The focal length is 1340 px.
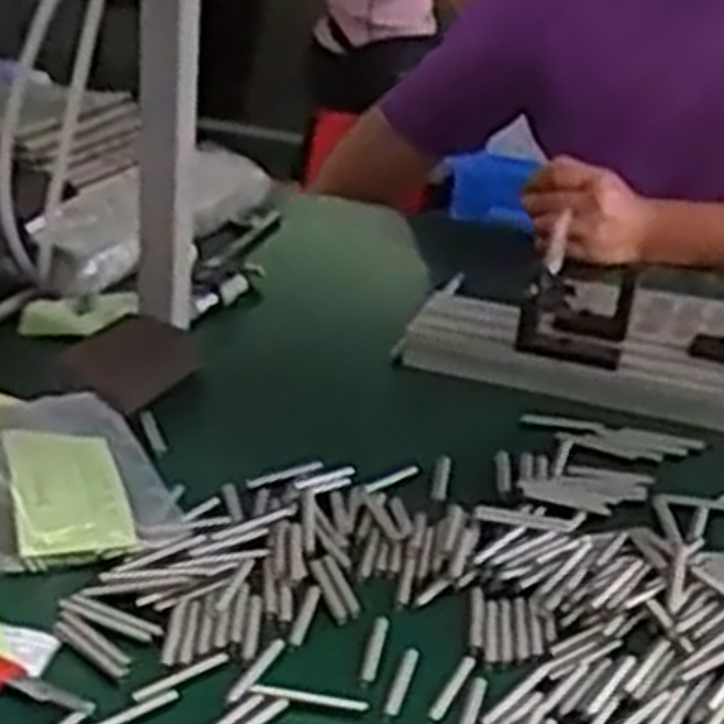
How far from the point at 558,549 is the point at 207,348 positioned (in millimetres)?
366

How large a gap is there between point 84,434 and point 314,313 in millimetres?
364

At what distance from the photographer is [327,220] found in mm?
1381

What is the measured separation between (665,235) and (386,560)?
65.3 cm

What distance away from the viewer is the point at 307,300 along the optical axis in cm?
117.8

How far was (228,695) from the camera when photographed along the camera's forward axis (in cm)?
64.0

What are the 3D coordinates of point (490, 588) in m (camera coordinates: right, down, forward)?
(0.073, 0.128, 0.748)

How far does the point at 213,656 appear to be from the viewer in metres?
0.67

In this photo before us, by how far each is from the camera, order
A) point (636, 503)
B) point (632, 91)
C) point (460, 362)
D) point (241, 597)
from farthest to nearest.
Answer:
point (632, 91), point (460, 362), point (636, 503), point (241, 597)

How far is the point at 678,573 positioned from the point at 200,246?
25.17 inches

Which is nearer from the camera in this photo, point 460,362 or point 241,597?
point 241,597

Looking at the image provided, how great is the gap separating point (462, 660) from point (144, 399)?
1.179 feet

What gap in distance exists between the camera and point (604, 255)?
129.3 centimetres

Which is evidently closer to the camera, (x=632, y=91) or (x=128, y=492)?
(x=128, y=492)

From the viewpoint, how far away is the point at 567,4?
151.3cm

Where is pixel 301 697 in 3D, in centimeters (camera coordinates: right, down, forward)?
(-3.0, 16.6, 64.7)

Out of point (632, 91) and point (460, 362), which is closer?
point (460, 362)

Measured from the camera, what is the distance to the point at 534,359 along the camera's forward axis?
101.8cm

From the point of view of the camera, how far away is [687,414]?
0.99 m

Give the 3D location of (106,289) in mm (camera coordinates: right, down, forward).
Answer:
(-212, -59, 1125)

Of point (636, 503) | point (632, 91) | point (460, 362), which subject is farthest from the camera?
point (632, 91)

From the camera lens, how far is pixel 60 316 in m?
1.09

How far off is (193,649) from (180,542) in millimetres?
100
